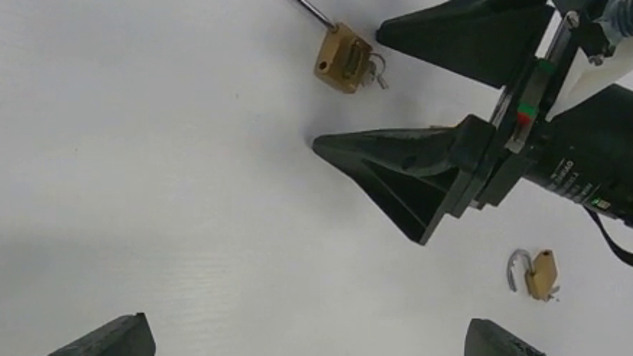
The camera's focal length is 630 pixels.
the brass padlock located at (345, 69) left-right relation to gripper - Right.
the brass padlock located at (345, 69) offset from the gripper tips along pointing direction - 213 millimetres.
